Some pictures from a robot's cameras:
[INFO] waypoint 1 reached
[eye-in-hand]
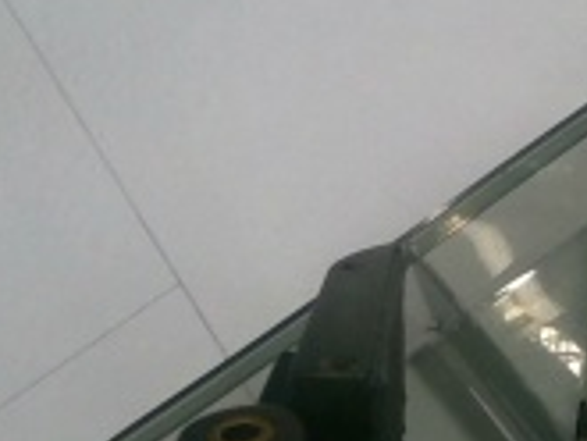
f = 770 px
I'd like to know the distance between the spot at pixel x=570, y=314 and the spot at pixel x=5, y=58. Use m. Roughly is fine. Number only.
0.19
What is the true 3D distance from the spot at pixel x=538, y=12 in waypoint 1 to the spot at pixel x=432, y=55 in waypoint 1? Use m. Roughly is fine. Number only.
0.03
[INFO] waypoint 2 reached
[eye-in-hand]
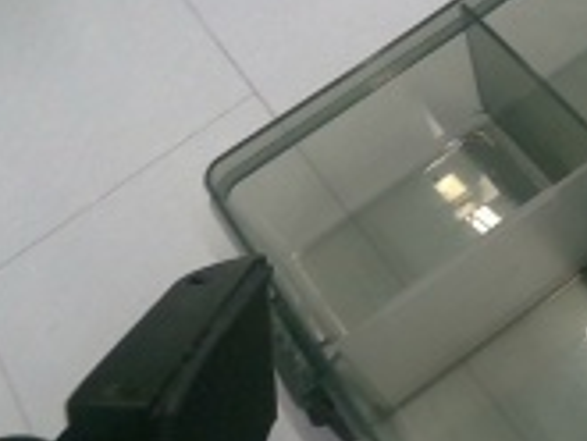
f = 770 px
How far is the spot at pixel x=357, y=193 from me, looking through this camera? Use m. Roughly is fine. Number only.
0.19
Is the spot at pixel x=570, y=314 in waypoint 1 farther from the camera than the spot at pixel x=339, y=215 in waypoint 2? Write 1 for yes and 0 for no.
0
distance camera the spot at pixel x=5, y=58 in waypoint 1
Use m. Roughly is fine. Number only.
0.26
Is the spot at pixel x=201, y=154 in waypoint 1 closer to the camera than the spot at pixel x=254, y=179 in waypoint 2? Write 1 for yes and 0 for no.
0
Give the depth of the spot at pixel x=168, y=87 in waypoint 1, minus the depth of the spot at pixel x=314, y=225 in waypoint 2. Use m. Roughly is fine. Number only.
0.04
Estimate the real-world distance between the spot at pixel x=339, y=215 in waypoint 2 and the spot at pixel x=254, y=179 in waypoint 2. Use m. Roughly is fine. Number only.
0.04
